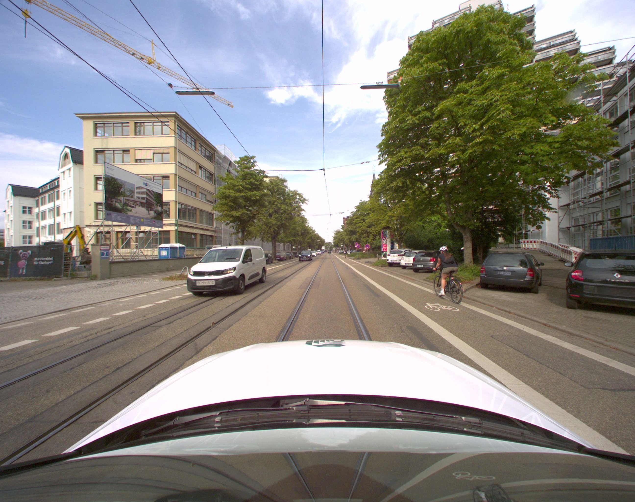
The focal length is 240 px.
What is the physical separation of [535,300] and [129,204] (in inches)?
858

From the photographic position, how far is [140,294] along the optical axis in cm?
989

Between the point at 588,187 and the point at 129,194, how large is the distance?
3305cm

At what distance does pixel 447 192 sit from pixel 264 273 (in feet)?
36.8

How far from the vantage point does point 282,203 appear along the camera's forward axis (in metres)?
36.9

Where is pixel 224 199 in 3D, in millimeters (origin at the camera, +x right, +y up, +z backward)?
(-8970, 4500, -21744)

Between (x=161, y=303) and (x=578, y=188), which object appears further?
(x=578, y=188)

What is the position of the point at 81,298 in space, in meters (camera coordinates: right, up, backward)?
(-8.98, -1.80, -8.87)

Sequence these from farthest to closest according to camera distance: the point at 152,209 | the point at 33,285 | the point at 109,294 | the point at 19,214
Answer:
the point at 19,214 → the point at 152,209 → the point at 33,285 → the point at 109,294

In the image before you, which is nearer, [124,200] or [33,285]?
[33,285]

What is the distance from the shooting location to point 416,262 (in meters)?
15.7

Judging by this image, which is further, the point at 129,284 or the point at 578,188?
the point at 578,188

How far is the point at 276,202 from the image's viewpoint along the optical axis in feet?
116

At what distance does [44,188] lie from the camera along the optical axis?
6281 centimetres

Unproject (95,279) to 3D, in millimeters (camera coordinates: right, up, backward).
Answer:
(-12537, -1630, -13141)

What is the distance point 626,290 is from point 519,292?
3.09 m

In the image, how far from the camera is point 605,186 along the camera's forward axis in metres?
17.2

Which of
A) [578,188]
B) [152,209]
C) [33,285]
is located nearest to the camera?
[33,285]

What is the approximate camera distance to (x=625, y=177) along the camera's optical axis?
597 inches

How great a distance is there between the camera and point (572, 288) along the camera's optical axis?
598cm

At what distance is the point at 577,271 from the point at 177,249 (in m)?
25.4

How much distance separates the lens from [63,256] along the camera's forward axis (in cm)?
1338

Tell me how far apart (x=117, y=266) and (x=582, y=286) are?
2065 centimetres
